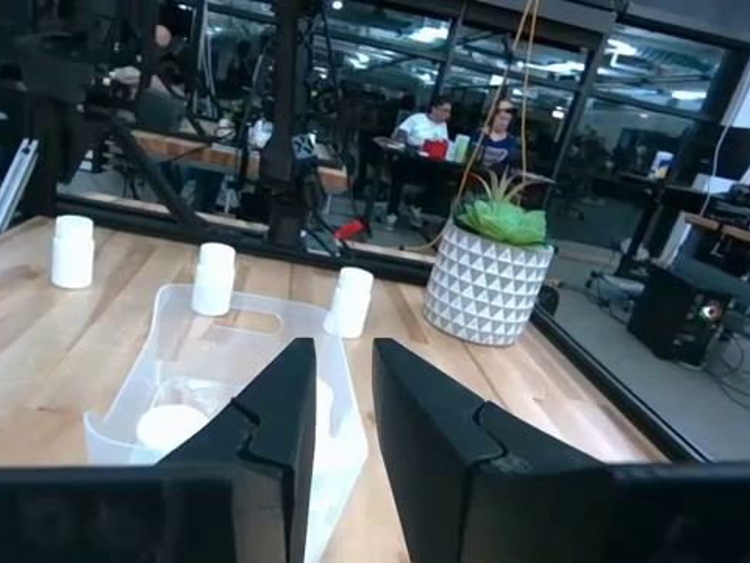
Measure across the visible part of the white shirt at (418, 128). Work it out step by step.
Real size ~ 26.7 cm
Opposite edges: (404, 132), (442, 123)
Size in pixels = sqrt((442 - 404)**2 + (132 - 123)**2) = 39 px
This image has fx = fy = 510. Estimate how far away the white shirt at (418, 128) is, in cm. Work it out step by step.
Distance from the camera = focal length * real size / size in pixels = 510 * 26.7 / 39 = 349.2 cm
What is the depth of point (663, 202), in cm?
310.4
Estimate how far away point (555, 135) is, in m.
3.86
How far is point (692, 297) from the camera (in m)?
2.61
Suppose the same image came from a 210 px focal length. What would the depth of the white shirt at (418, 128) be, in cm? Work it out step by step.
Distance from the camera = focal length * real size / size in pixels = 210 * 26.7 / 39 = 143.8 cm
